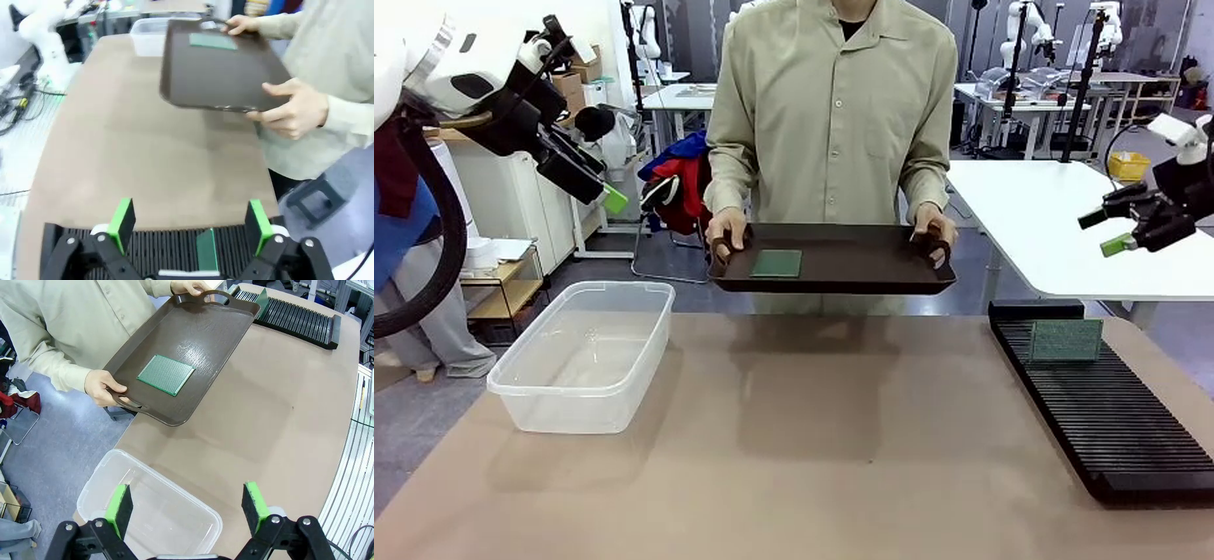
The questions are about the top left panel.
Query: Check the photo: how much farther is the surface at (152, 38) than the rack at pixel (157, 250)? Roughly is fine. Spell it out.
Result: thirty-two centimetres
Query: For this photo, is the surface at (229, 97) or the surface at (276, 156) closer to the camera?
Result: the surface at (229, 97)
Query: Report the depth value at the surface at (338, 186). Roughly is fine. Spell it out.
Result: ninety-eight centimetres
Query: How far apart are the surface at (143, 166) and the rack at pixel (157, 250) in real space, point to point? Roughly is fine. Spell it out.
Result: twenty centimetres
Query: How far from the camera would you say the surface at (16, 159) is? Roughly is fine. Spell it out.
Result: sixty-one centimetres
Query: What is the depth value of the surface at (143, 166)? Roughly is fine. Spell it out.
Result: forty-eight centimetres
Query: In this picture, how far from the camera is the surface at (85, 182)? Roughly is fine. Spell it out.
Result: forty-four centimetres
